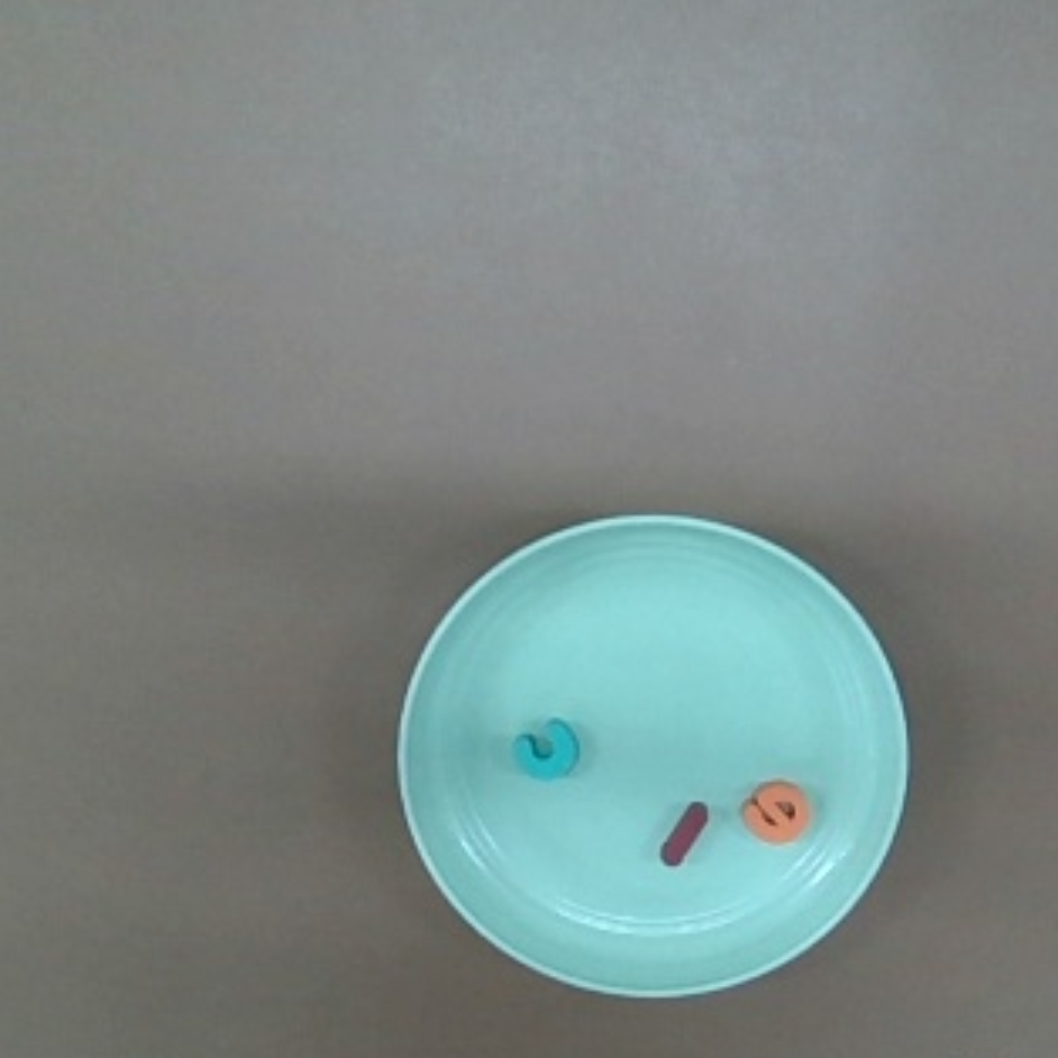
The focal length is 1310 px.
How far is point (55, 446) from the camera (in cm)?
50.7
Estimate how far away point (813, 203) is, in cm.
48.5
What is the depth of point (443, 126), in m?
0.479
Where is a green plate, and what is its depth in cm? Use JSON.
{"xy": [709, 668], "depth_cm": 52.4}
